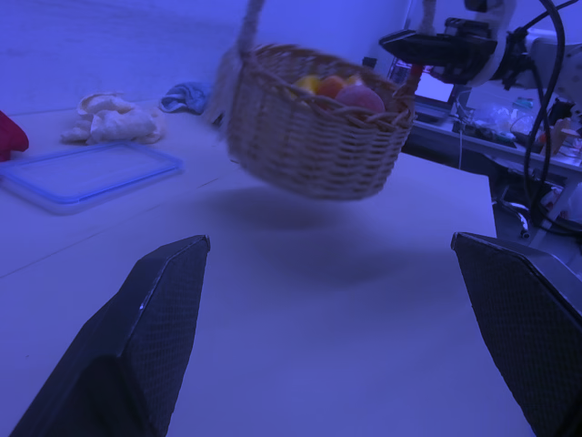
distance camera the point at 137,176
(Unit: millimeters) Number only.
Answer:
459
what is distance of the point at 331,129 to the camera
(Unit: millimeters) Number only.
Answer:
309
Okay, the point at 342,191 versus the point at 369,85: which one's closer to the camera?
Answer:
point at 342,191
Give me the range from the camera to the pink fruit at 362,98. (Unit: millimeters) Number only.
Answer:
367
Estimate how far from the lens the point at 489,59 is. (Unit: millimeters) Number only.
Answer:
336
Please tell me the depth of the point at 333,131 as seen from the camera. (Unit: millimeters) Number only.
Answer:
310
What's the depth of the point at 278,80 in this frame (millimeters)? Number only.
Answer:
304
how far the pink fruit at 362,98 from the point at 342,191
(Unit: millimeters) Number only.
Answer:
102
